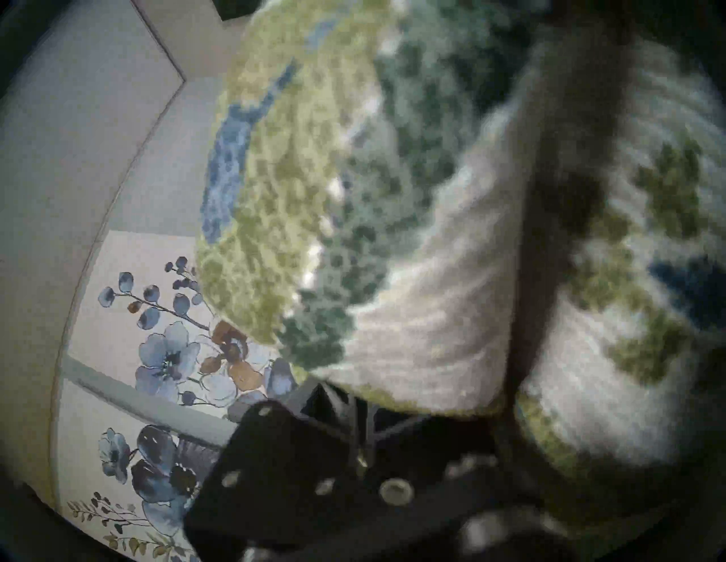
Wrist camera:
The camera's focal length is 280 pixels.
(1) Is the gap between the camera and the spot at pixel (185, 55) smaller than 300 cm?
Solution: yes
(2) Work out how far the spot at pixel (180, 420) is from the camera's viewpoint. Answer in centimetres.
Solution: roughly 83.7 cm
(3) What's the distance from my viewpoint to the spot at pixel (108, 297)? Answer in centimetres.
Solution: roughly 100.1 cm
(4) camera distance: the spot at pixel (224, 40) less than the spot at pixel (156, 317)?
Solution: no
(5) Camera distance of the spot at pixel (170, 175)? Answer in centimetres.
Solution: roughly 123.1 cm
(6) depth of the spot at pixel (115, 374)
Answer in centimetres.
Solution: roughly 89.0 cm
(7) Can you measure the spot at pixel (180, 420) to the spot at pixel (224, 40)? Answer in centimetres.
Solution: roughly 192.7 cm
